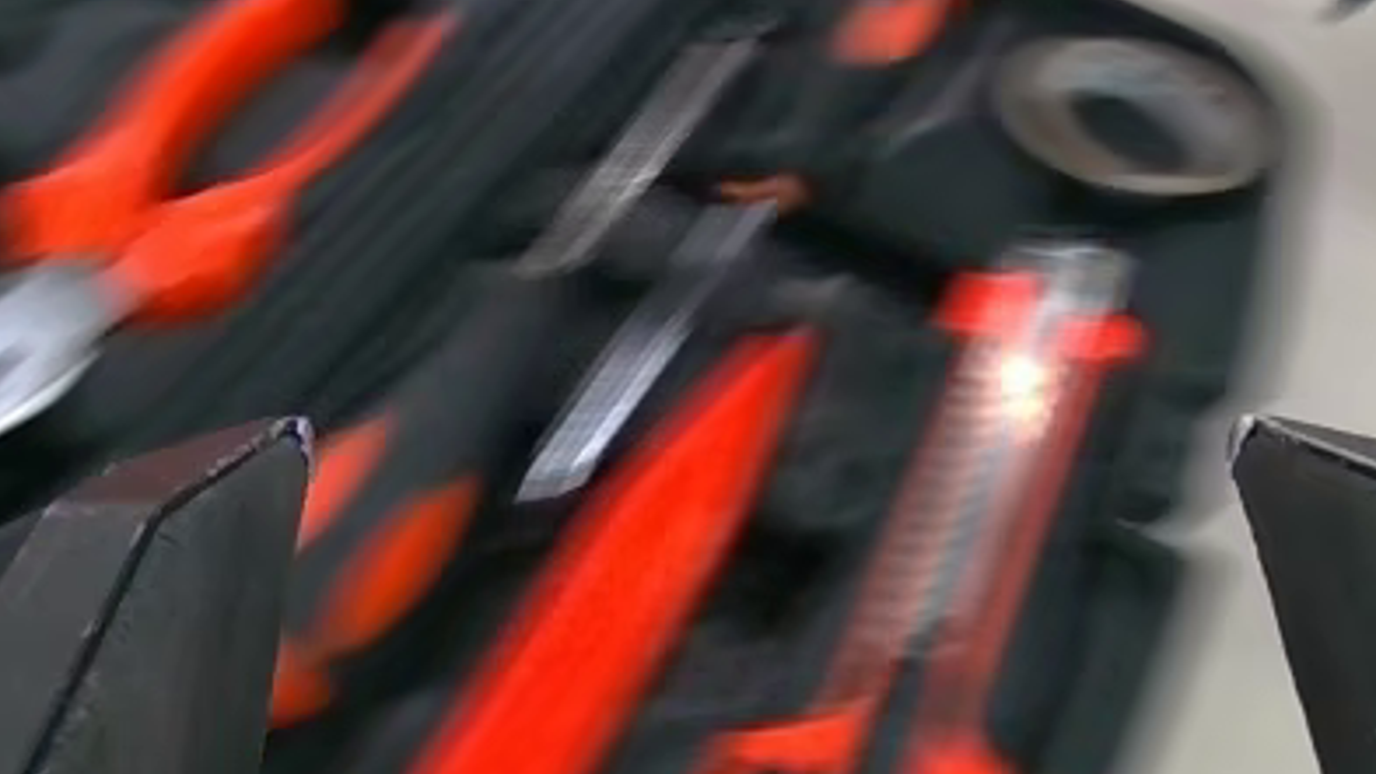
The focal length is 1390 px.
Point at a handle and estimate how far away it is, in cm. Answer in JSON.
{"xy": [505, 768], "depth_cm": 18.9}
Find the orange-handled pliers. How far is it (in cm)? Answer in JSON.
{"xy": [99, 243], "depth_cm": 24.0}
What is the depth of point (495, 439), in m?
0.229
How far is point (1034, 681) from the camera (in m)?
0.214
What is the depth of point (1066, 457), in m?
0.238
